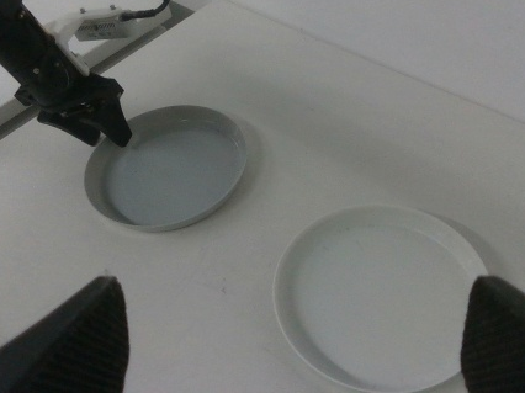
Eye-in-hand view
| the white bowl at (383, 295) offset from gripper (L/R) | Right by 0.098 m |
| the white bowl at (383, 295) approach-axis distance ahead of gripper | 0.327 m |
